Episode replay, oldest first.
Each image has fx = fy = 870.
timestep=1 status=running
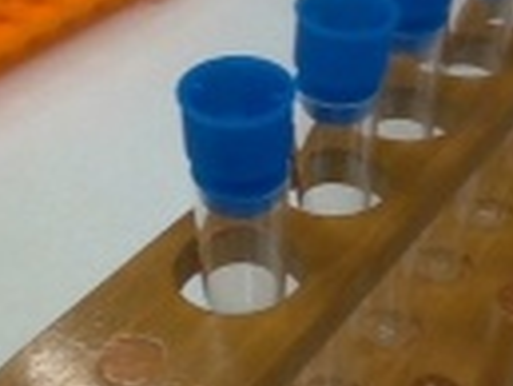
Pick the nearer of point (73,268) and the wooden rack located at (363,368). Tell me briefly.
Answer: Looks like the wooden rack located at (363,368).
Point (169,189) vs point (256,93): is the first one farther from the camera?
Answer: Yep.
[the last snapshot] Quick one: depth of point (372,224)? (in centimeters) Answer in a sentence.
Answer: The camera is 15.7cm from point (372,224).
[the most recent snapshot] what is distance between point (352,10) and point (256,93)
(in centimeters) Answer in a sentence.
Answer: I'd say 2.3cm.
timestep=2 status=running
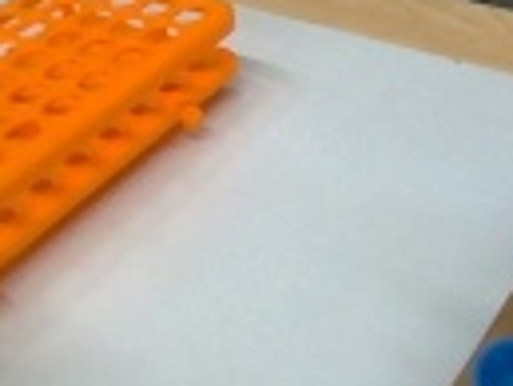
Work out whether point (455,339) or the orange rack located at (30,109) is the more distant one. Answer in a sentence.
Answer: The orange rack located at (30,109) is farther.
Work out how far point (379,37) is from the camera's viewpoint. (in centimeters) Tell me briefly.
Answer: Looks like 52.1cm.
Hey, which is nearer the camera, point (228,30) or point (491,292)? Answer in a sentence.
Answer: Point (491,292) is closer.
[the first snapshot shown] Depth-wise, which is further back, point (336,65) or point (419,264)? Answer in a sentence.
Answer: My answer is point (419,264).
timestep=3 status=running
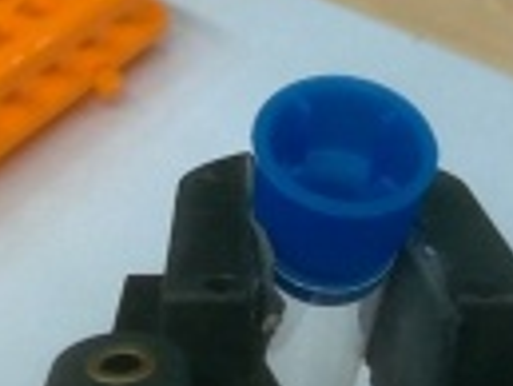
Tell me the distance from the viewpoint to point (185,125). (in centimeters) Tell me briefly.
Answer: Around 35.5cm.
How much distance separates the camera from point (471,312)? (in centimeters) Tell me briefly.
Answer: About 7.5cm.
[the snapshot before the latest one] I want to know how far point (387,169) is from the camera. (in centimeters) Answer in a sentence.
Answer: It's about 39.1cm away.
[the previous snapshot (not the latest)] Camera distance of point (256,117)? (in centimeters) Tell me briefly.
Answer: Depth: 43.5cm.
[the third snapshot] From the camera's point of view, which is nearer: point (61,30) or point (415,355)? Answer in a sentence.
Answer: Point (415,355) is nearer the lens.
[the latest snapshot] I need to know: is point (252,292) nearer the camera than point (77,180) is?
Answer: Yep.
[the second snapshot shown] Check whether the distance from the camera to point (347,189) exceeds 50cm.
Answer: Nope.
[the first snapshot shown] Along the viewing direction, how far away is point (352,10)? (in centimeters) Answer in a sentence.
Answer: It's 14.0cm away.
